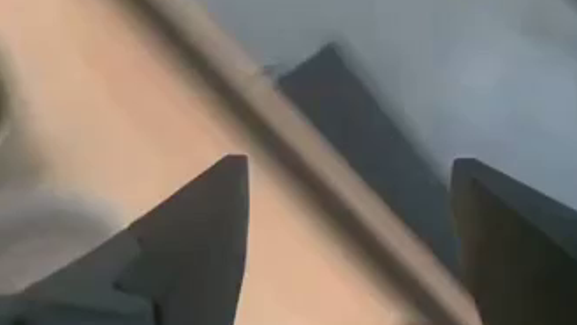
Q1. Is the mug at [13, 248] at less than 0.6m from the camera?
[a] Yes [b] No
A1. a

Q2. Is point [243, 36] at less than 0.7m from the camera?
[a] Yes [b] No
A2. b

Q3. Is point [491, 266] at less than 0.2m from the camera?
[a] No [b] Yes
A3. b

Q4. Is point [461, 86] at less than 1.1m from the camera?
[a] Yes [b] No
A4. b

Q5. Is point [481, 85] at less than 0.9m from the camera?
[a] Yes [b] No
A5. b

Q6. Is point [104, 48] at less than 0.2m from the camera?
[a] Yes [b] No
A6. b

